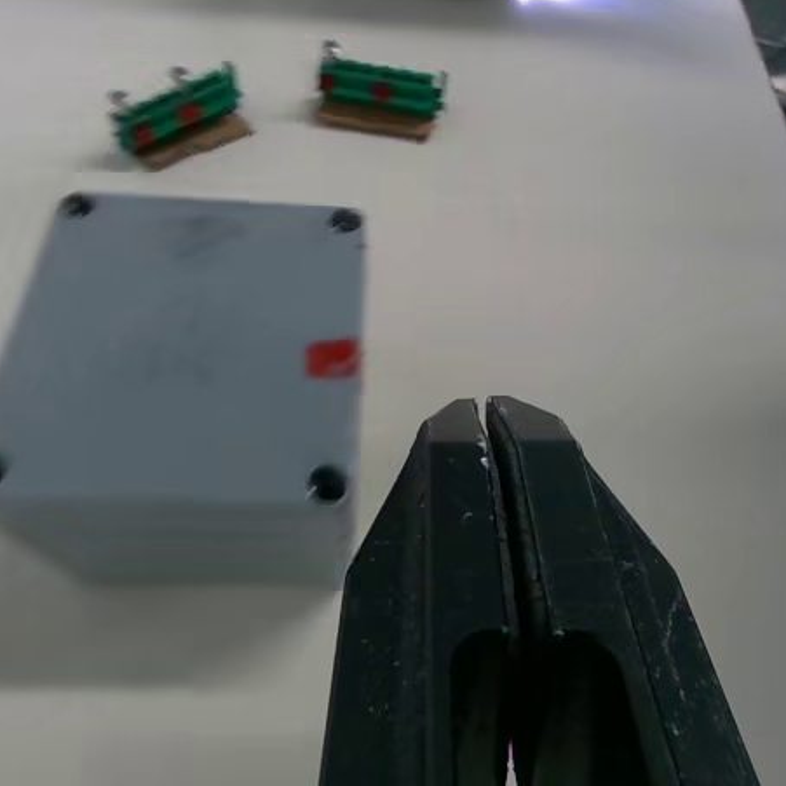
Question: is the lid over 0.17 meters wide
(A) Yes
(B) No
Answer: B

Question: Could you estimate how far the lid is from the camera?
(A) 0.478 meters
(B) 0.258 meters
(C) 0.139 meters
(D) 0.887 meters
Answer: C

